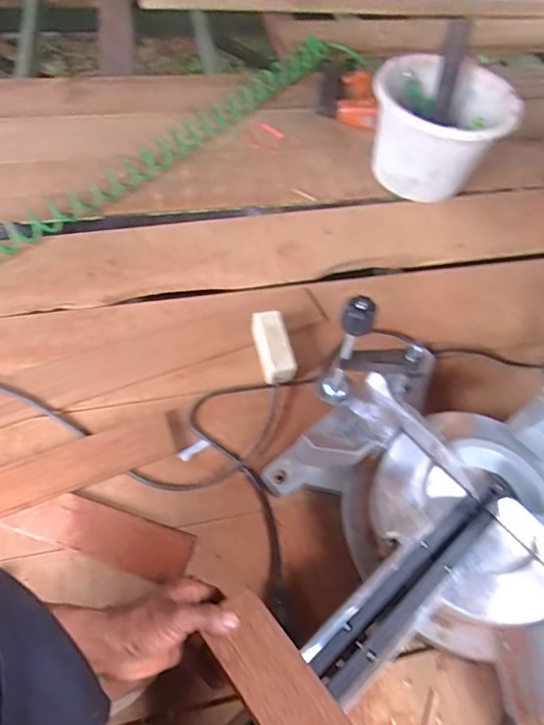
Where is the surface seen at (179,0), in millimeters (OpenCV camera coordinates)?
(-279, -1086, 1426)

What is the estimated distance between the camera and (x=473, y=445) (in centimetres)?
61.2

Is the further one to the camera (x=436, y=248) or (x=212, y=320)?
(x=436, y=248)

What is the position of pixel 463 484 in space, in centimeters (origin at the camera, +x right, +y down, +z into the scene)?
(24.1, 15.3, 59.3)

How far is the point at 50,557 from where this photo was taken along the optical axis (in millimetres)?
579

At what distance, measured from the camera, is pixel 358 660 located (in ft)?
1.587

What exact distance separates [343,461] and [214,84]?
3.472 feet

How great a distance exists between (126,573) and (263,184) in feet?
2.567

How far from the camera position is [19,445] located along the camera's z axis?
0.663 metres

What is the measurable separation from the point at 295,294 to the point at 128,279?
29.4cm

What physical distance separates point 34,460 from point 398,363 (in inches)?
19.24

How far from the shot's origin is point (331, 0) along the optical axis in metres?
1.504

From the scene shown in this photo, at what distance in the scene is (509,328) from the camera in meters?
0.848

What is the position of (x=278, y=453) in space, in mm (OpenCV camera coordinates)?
(9, 130, 676)

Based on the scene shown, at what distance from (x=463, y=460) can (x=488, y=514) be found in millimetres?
70

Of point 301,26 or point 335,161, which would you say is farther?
point 301,26

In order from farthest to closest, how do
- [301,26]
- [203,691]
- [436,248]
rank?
[301,26]
[436,248]
[203,691]

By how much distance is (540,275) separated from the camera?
35.70 inches

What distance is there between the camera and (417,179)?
3.206ft

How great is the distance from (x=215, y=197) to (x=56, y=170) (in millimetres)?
353

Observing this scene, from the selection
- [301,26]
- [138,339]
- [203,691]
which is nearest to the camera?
[203,691]

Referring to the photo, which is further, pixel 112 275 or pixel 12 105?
pixel 12 105

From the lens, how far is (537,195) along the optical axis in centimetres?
105.8
